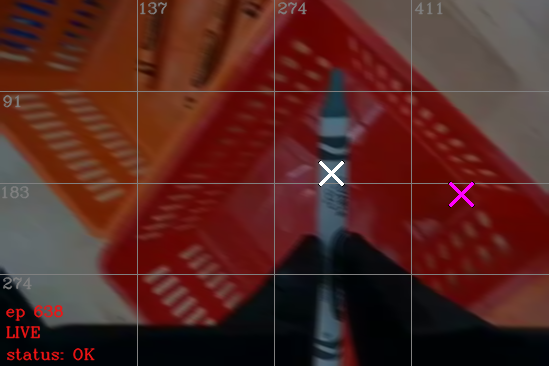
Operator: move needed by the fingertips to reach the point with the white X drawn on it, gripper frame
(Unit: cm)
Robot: left by 0.2cm, up by 2.4cm, back by 0.5cm
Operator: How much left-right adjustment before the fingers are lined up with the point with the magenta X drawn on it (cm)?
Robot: right by 5.8cm
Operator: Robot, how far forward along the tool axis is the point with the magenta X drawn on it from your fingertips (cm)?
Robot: 4.6cm
